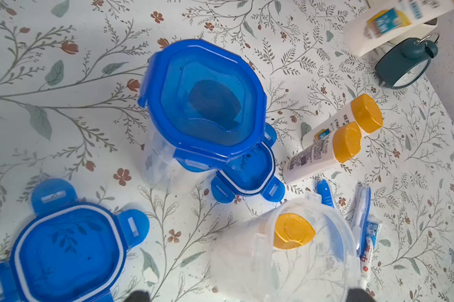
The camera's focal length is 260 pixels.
- Grasp planning: width of the bottle seen at (337, 147)?
- Approx. 3.3 cm.
- The lid seen at (366, 111) is how far from the camera?
- Approx. 29.8 cm.
